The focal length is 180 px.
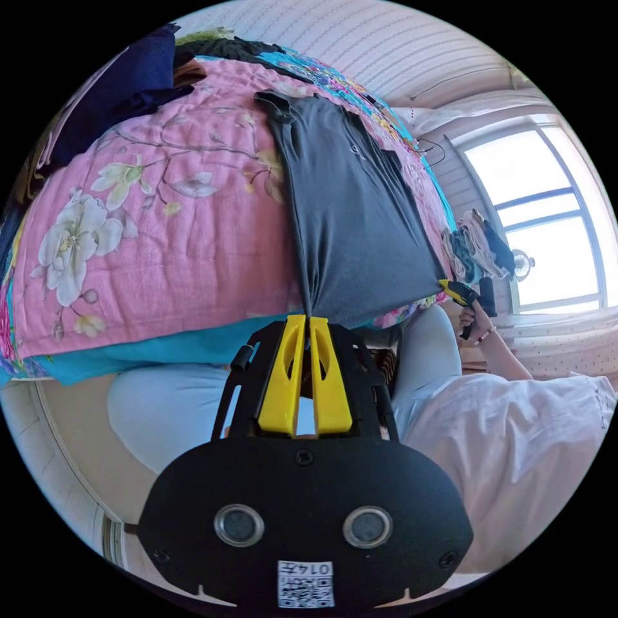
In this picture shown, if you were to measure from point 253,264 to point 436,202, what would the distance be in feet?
3.671

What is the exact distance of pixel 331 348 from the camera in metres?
0.093

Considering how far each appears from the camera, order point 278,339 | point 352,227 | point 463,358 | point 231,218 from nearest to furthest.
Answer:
1. point 278,339
2. point 231,218
3. point 352,227
4. point 463,358

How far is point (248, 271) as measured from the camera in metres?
0.192

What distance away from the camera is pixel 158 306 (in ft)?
0.462

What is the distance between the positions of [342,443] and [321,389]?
0.026 meters

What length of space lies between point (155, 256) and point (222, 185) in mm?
116

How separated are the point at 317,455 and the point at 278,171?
0.990ft

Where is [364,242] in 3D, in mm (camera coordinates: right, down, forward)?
(91, -129, 300)

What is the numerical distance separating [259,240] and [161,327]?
14.5 centimetres

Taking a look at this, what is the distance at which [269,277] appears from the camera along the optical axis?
20.7 cm

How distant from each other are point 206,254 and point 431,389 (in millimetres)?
458

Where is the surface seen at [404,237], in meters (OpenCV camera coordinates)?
(0.223, -0.186, 0.384)

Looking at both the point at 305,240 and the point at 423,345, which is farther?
the point at 423,345

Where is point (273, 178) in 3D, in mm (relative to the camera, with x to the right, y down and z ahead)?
(-55, -188, 205)

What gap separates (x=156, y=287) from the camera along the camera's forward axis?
137 mm

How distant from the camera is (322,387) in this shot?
73 mm

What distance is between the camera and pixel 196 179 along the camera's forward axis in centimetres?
14.8

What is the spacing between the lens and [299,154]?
0.223 meters

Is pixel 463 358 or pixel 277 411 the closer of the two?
pixel 277 411

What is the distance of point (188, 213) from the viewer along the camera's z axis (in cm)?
14.9

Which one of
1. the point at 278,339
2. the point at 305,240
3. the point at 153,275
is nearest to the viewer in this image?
the point at 278,339

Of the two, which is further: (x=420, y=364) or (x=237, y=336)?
(x=420, y=364)
